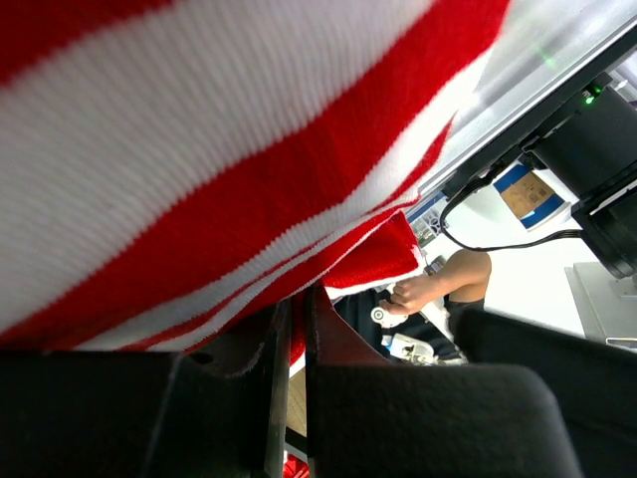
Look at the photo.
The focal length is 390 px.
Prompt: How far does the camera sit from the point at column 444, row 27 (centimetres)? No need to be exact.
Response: Approximately 6 centimetres.

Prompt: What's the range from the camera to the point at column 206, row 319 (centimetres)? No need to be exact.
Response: Approximately 9 centimetres.

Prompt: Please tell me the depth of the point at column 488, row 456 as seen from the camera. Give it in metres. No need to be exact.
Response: Approximately 0.03 metres.

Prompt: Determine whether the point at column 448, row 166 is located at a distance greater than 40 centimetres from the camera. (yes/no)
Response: No.

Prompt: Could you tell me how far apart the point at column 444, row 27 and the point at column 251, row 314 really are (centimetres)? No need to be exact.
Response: Approximately 8 centimetres.

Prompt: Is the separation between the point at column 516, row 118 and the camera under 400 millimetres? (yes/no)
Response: Yes.

